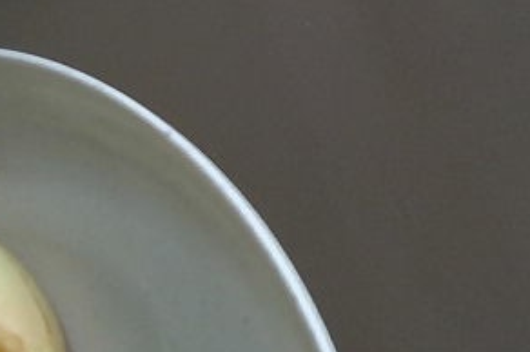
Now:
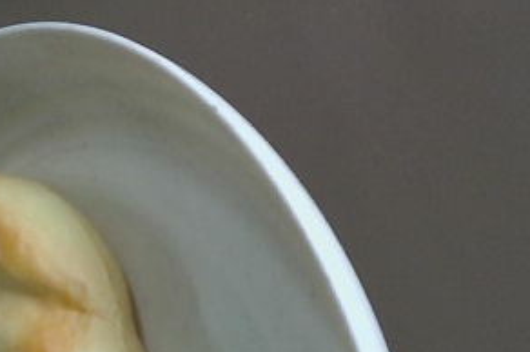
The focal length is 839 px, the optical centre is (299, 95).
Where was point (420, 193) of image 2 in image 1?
[397, 218]
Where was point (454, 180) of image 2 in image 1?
[433, 205]
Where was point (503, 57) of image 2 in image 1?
[485, 76]
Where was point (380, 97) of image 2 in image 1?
[355, 116]
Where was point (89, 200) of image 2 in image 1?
[38, 245]
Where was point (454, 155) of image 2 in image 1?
[433, 178]
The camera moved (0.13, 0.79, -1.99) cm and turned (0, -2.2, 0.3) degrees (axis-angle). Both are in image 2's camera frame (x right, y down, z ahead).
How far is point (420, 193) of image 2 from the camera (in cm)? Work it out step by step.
In image 1: (397, 218)
Lens distortion: small
Without the rotation = (397, 218) rotated by (0, 2.2, -0.3) degrees = (430, 218)
Shift in y = 218 - 193 = 25 px
Pixels from centre = 218 - 95 = 123 px
Depth = (focal length * move down - pixels from centre * move ahead) / shift = (839 * 0.79 - 123 * (-1.99)) / 25 = (662.81 - (-244.77)) / 25 = 907.58 / 25 = 36.3 cm
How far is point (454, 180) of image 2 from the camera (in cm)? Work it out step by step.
In image 1: (433, 205)
Lens distortion: small
Without the rotation = (433, 205) rotated by (0, 2.2, -0.3) degrees = (467, 205)
Shift in y = 205 - 180 = 25 px
Pixels from centre = 205 - 95 = 110 px
Depth = (focal length * move down - pixels from centre * move ahead) / shift = (839 * 0.79 - 110 * (-1.99)) / 25 = (662.81 - (-218.9)) / 25 = 881.71 / 25 = 35.3 cm
